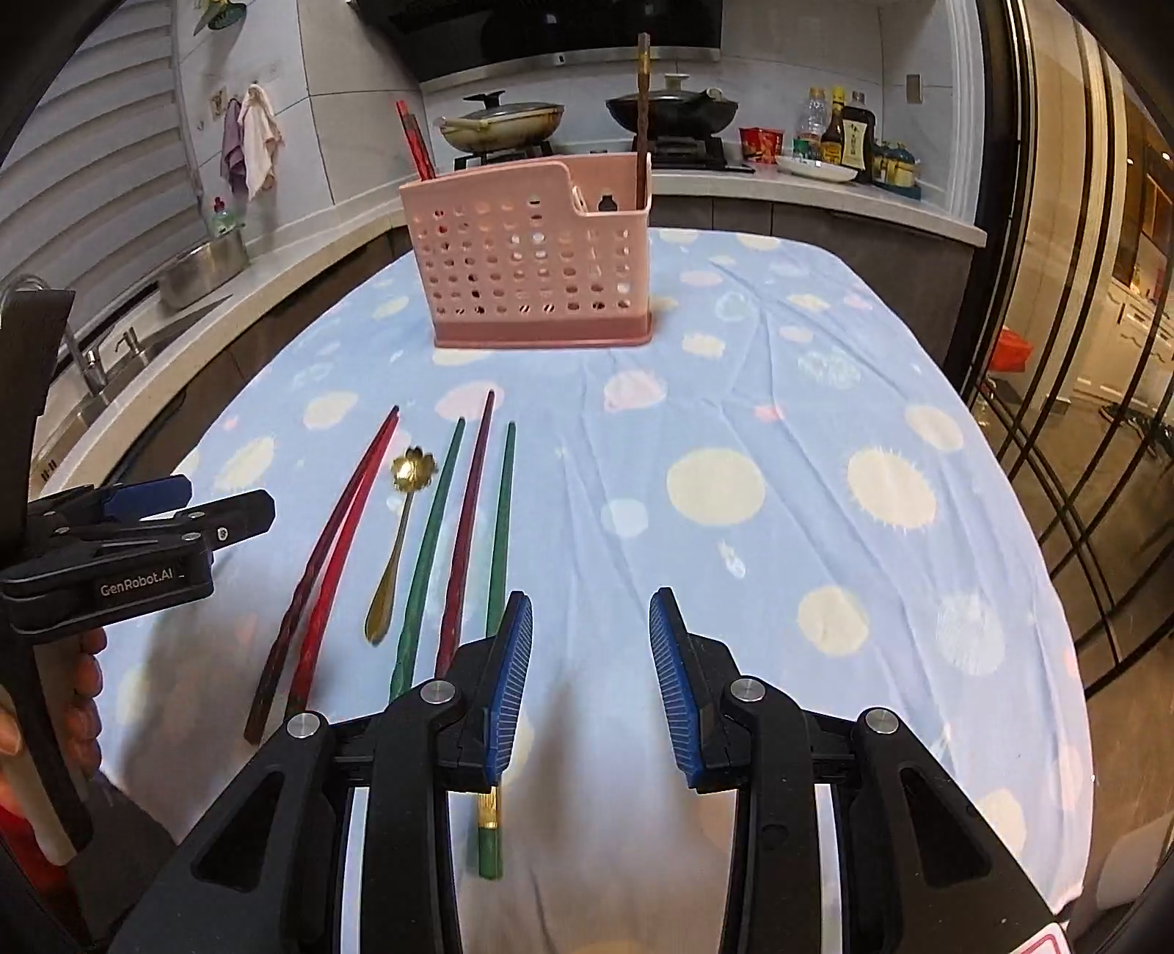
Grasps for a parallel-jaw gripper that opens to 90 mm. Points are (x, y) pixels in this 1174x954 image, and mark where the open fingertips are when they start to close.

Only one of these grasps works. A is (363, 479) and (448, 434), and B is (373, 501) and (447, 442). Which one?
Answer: B

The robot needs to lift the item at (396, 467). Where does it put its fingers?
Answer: [[414, 443], [415, 503]]

